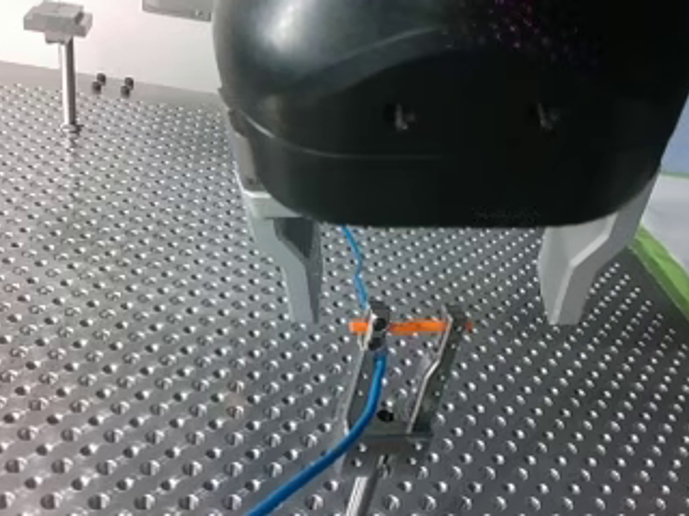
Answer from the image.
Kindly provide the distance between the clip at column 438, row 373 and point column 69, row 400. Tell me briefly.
Approximately 23.6 centimeters.
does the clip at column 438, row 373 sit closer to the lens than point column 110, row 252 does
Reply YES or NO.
YES.
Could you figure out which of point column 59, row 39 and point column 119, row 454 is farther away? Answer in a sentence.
Point column 59, row 39 is further away.
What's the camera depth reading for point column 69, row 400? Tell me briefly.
Roughly 35.6 centimeters from the viewpoint.
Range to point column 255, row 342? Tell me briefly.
About 42.1 centimeters from the camera.
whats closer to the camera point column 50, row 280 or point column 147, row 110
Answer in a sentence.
Point column 50, row 280 is in front.
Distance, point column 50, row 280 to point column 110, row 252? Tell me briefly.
About 5.1 centimeters, straight-line.
